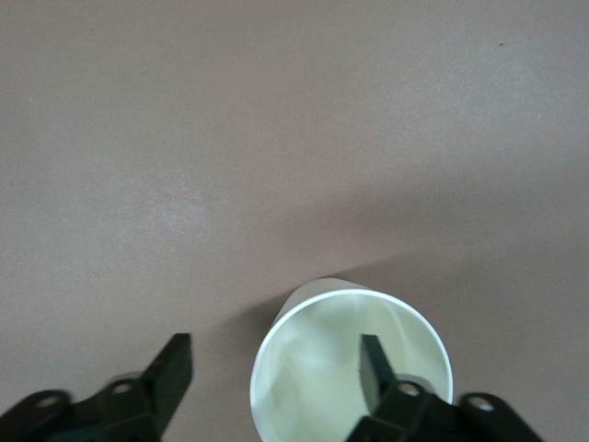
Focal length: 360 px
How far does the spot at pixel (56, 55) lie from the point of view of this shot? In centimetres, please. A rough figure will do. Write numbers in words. Twenty-one centimetres.
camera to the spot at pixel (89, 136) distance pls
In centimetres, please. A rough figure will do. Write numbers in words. Twenty-one centimetres.
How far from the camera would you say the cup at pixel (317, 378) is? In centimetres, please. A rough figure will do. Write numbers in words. Twenty-one centimetres.
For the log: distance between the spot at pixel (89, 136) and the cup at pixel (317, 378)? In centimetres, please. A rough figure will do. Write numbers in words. Twenty centimetres.
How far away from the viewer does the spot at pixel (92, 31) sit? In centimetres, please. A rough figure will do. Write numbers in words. Twenty-one centimetres.
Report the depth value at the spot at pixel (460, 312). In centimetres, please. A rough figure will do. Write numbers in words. Twenty-two centimetres.
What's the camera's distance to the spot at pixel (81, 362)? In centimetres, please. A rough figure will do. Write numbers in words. Twenty-one centimetres.
